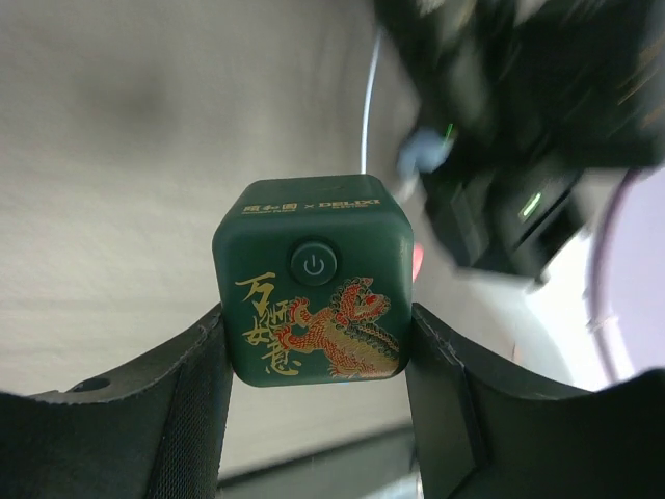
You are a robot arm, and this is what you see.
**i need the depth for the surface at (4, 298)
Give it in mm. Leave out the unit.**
201

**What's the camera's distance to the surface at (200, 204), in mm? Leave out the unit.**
246

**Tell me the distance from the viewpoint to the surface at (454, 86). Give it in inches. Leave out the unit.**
8

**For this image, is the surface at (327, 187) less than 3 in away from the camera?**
no

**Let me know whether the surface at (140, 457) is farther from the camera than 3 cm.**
yes

